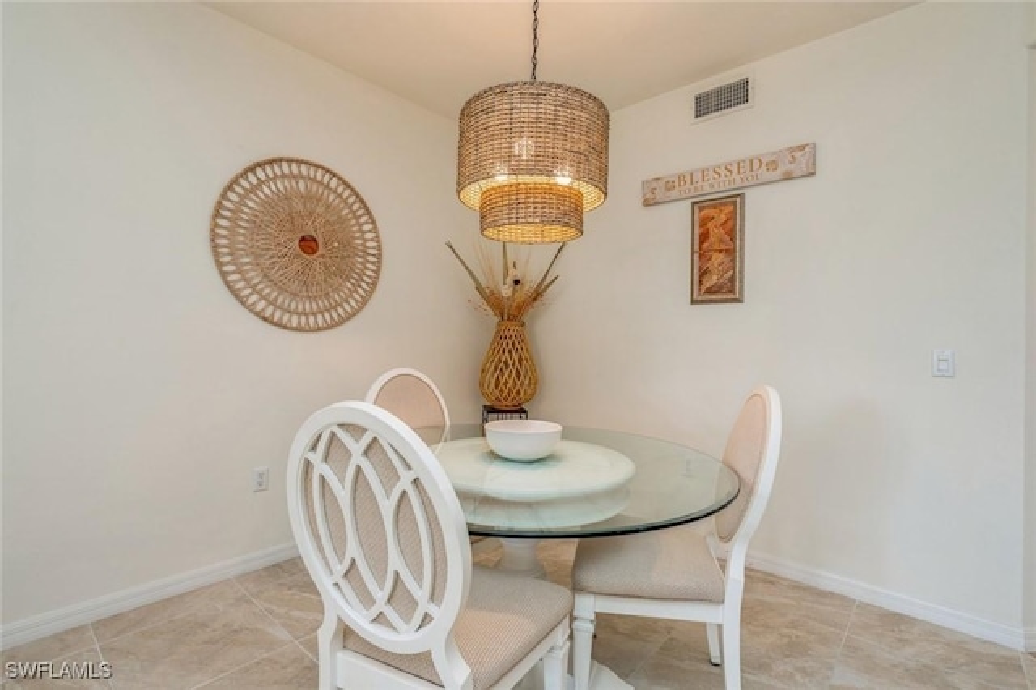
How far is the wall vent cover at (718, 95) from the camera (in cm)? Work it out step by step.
Endpoints: (693, 107), (751, 89)
True size ≈ 29.9 cm
Size in the image = √((751 − 693)² + (107 − 89)²) = 61 px
Focal length ≈ 510 px
Depth = focal length × true size / size in the image = 510 × 29.9 / 61 = 250.0 cm
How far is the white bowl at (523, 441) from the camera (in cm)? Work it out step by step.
Endpoints: (484, 436), (561, 436)
True size ≈ 23.8 cm
Size in the image = 561 − 484 = 77 px
Depth = focal length × true size / size in the image = 510 × 23.8 / 77 = 157.6 cm
